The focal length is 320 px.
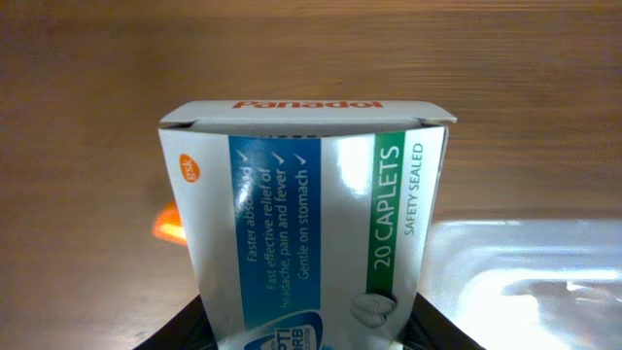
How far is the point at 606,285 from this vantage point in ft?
0.75

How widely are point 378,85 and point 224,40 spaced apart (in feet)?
0.37

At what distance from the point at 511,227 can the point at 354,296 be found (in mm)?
213

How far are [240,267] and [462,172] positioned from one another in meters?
0.20

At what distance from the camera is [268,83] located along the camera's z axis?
0.23 meters

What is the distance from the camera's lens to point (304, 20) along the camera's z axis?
21.8 cm

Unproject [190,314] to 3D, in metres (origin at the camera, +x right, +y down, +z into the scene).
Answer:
(-0.026, 0.030, 0.067)

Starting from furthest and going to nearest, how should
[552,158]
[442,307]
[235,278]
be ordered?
[442,307] > [552,158] > [235,278]

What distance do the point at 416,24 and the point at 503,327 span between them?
0.23 meters

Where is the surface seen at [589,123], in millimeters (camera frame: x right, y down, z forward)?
(190, -36, 214)

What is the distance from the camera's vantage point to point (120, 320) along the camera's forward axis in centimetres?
25.9

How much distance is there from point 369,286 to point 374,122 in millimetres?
32

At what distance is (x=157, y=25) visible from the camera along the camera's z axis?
0.23 meters

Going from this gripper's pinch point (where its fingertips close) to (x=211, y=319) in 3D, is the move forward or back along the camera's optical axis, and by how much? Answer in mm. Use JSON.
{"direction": "back", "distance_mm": 28}

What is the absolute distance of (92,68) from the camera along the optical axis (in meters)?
0.23

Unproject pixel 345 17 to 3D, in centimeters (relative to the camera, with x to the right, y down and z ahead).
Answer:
(2.3, -10.9, 21.6)

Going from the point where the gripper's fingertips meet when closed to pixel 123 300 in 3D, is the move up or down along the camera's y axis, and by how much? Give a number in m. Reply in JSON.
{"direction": "down", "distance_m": 0.069}

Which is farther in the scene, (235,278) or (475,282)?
(475,282)

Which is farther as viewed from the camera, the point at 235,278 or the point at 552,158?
the point at 552,158

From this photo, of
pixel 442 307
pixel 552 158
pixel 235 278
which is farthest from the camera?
pixel 442 307

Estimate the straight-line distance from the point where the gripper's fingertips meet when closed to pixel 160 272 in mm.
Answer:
201

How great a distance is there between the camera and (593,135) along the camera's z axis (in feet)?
0.70

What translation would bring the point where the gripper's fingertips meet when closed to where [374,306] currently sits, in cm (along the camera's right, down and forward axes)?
(1.4, -0.7, -3.0)

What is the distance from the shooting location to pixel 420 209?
0.06 meters

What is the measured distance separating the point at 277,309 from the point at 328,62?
0.626ft

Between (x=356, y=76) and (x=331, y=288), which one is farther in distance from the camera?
(x=356, y=76)

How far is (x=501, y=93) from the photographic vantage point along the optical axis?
8.48 inches
